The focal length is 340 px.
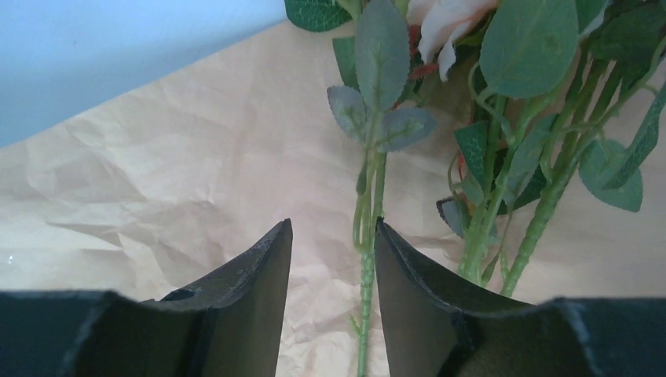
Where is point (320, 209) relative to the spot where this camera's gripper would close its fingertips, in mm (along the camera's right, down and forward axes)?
(-7, -6, 29)

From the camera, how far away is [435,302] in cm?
6.4

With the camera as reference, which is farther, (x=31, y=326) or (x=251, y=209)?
(x=251, y=209)

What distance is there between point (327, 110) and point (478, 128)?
72mm

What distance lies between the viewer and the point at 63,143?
17.1 centimetres

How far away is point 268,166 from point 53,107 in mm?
141

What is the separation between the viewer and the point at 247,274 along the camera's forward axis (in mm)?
86

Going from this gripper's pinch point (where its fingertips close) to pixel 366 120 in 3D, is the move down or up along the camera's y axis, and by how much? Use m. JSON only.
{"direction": "up", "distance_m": 0.044}

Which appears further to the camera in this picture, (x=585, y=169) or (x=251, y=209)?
(x=251, y=209)

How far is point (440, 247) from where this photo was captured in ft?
0.561

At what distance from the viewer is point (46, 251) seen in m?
0.169

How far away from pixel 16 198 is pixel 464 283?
210mm

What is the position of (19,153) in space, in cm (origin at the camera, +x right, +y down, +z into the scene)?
(-15.8, -1.8, 16.8)

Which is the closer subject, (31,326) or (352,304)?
(31,326)

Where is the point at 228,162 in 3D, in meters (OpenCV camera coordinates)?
(-0.055, -0.013, 0.176)

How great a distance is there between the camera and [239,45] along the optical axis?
0.170 metres

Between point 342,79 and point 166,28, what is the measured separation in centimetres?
10.2

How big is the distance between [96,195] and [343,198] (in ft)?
0.420

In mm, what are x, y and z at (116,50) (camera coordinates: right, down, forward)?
(-121, -76, 184)

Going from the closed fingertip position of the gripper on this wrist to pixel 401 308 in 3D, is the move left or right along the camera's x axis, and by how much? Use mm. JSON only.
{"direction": "right", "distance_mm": 19}

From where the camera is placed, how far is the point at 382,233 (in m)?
0.125

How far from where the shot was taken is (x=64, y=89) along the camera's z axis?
0.196 m

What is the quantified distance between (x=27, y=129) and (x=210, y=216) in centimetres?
13.9

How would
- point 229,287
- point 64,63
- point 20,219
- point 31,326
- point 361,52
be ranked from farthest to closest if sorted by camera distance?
point 64,63
point 20,219
point 361,52
point 229,287
point 31,326

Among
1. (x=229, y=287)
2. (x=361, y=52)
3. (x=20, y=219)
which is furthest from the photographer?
(x=20, y=219)

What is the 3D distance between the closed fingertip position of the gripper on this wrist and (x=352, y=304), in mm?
56

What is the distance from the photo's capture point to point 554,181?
0.139 meters
